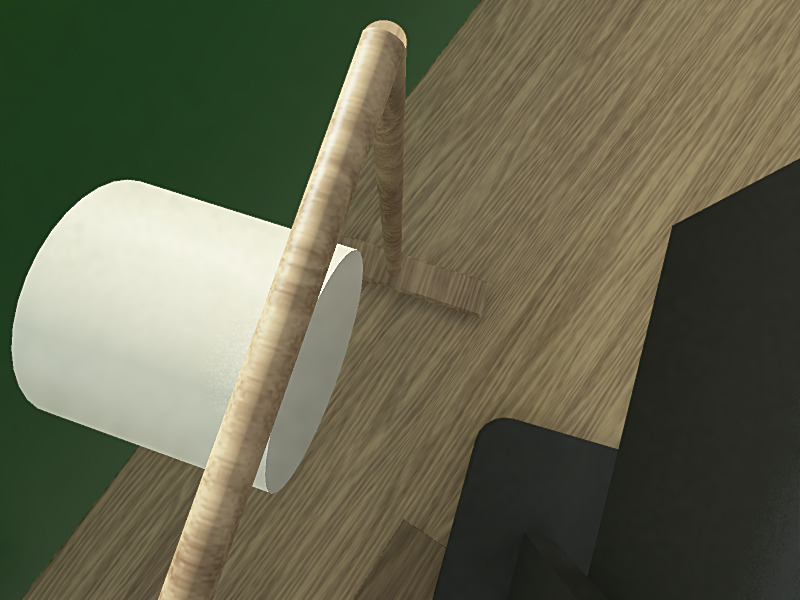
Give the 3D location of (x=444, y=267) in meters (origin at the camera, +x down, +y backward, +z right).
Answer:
(-0.028, -0.511, 0.038)

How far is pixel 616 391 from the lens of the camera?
0.499m

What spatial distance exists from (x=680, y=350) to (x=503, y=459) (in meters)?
0.179

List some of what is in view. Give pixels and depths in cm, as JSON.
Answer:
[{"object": "mug", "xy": [171, 324], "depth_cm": 17.5}]

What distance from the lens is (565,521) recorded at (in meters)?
0.476

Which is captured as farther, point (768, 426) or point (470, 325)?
point (470, 325)

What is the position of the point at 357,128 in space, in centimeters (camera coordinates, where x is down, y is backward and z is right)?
(-4.1, -14.4, -1.0)

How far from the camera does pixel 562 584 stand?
1.187 ft

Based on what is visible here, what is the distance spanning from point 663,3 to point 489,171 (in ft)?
0.729

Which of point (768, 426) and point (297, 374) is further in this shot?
point (768, 426)

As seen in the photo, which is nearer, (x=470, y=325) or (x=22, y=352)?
(x=22, y=352)

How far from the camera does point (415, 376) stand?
50.0 centimetres

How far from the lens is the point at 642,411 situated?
384 millimetres

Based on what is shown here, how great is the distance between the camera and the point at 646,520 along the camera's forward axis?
0.337m

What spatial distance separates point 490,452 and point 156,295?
359 mm

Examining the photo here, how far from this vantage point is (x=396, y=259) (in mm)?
423

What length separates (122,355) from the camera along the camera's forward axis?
17.7 centimetres

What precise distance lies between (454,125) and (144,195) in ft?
1.211
